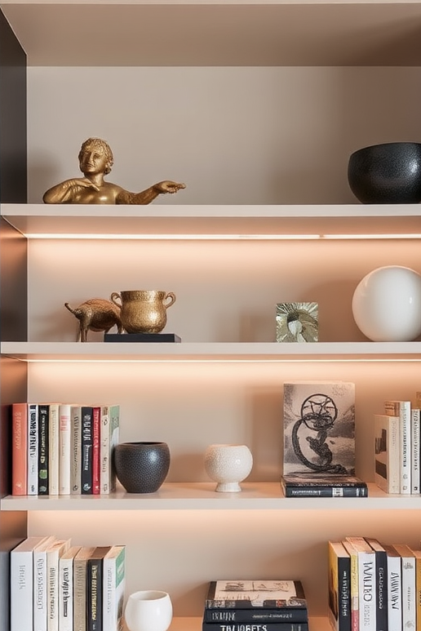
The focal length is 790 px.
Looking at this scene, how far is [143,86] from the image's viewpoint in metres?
2.23

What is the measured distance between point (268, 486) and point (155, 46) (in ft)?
3.86

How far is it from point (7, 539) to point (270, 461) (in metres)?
0.71

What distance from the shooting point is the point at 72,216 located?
6.31 feet

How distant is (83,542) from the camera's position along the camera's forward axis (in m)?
2.12

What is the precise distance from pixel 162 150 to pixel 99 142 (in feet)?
0.76

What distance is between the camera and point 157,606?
73.9 inches

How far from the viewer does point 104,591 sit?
1.87 metres

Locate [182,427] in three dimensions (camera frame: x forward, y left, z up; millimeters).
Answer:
(2144, 77, -308)

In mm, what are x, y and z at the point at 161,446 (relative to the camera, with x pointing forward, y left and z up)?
(1926, 121, -325)

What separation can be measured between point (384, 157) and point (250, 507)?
0.90 metres

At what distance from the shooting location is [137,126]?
2.22 metres

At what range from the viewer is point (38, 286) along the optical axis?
219 cm

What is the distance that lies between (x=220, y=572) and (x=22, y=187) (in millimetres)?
1151

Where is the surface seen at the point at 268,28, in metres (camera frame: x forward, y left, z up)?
(1.99, -0.14, 0.69)

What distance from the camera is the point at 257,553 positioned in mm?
2117

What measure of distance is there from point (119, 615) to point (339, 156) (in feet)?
4.46

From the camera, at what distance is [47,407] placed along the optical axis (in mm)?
1909

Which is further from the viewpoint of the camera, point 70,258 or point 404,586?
point 70,258

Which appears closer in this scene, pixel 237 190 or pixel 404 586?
pixel 404 586
